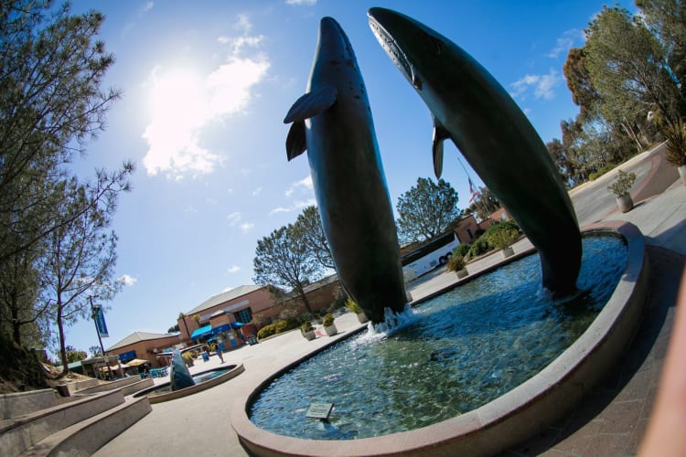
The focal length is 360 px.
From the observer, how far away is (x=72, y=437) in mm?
6625

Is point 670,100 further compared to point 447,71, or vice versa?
point 670,100

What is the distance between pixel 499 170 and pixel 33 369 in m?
14.5

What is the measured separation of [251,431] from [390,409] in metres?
2.02

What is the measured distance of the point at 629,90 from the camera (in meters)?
29.2

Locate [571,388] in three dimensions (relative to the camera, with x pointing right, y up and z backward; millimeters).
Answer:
(2045, -1439, -3219)

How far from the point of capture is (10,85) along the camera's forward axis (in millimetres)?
8562

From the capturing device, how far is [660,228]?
7.38m

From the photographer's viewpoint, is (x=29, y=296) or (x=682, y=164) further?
(x=29, y=296)

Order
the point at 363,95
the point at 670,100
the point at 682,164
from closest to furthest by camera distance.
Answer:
the point at 363,95, the point at 682,164, the point at 670,100

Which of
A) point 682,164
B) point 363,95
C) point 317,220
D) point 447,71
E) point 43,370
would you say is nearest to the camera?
point 447,71

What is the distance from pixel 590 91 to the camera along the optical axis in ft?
139

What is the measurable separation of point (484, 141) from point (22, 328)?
817 inches

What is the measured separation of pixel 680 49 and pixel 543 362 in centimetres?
3570

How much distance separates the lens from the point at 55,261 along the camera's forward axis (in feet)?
51.9

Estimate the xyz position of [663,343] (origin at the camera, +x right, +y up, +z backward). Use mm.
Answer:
(3123, -1118, -3498)

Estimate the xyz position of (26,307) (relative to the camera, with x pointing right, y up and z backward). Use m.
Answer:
(-13.12, -3.28, -14.91)

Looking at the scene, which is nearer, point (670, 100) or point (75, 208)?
point (75, 208)

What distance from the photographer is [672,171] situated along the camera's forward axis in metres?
15.8

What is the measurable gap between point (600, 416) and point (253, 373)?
11.1 m

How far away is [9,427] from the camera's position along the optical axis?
6.28 m

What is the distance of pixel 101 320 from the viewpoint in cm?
2319

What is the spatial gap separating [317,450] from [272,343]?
71.3 ft
